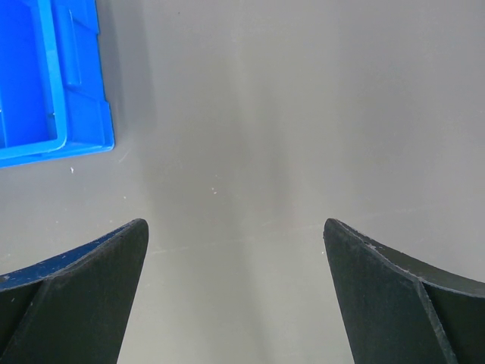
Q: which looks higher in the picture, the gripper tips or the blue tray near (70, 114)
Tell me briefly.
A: The blue tray near (70, 114) is higher in the picture.
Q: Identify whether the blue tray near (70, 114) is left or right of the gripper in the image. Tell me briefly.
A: Left, I think.
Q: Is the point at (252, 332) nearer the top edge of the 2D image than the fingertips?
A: No.
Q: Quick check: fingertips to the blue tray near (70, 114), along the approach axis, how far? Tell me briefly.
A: Something like 15.0 centimeters.
